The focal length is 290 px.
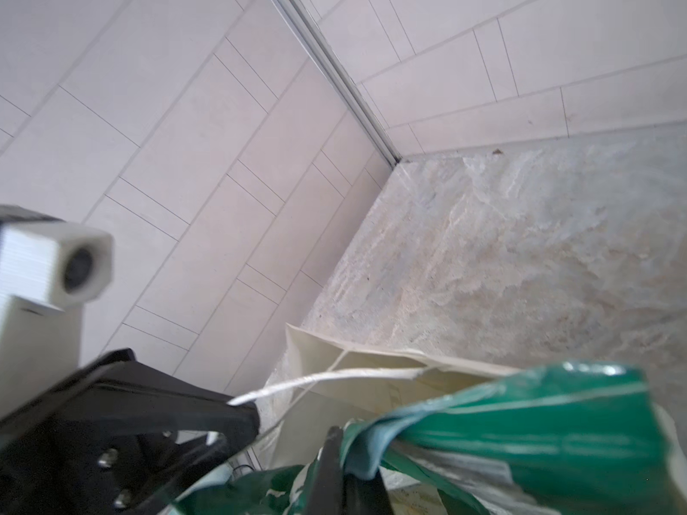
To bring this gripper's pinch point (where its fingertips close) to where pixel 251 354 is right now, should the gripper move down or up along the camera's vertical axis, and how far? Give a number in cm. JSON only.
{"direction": "down", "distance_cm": 17.3}

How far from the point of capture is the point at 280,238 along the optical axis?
2.319 feet

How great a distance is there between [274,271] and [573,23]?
2.108 feet

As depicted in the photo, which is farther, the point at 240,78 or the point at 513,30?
the point at 240,78

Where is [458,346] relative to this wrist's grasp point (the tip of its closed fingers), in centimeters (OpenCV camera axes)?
(16.7, 6.7, 32.1)

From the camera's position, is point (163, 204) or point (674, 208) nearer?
point (674, 208)

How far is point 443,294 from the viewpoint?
0.474m

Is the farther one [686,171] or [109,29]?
[109,29]

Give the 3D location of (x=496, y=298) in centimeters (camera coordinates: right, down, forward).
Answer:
(22.2, 5.7, 41.2)

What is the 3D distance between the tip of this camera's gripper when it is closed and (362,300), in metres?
0.506

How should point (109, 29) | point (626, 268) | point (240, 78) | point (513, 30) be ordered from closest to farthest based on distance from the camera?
point (626, 268) < point (513, 30) < point (109, 29) < point (240, 78)

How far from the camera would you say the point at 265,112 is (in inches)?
25.28

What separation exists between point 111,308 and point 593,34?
0.836 meters

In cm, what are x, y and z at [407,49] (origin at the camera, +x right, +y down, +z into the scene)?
(11.1, -33.3, 51.9)

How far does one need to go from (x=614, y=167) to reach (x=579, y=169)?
0.039m

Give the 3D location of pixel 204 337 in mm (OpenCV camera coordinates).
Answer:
(-312, 171, 645)

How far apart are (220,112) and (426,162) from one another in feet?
1.496

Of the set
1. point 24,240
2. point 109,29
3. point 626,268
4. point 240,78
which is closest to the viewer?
point 24,240

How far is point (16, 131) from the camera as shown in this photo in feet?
1.498

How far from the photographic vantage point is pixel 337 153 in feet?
2.460

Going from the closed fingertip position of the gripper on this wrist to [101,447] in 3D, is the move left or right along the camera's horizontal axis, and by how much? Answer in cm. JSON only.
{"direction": "left", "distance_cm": 10.9}

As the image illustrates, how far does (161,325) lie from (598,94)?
0.825 m

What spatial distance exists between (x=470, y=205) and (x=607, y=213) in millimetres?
197

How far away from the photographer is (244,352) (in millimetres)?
700

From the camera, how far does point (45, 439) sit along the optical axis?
4.53 inches

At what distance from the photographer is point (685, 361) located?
0.861 ft

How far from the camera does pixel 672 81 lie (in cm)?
35.6
